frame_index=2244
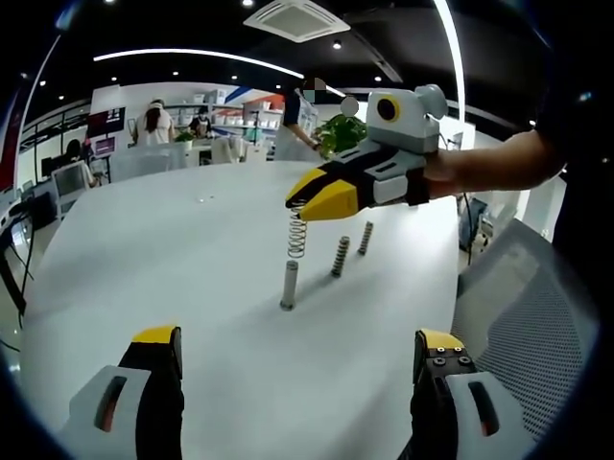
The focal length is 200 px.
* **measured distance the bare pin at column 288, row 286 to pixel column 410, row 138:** 19 centimeters
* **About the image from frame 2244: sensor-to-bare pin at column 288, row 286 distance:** 20 centimeters
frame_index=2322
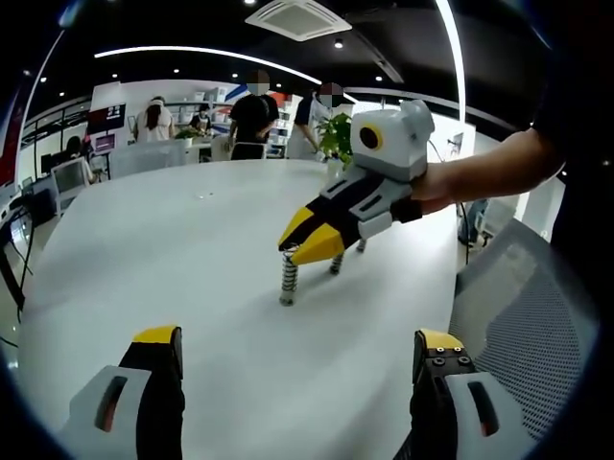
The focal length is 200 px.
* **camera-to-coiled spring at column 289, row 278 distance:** 20 centimeters
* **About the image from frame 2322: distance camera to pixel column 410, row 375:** 14 centimeters
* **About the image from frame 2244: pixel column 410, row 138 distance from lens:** 16 centimeters
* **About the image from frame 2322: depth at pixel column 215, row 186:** 58 centimeters
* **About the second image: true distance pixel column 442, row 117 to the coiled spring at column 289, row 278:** 560 centimeters
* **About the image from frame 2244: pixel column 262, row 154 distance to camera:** 293 centimeters
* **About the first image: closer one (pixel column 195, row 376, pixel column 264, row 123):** pixel column 195, row 376
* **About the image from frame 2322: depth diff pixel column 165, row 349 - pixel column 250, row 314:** -13 centimeters
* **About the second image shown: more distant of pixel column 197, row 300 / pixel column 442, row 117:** pixel column 442, row 117
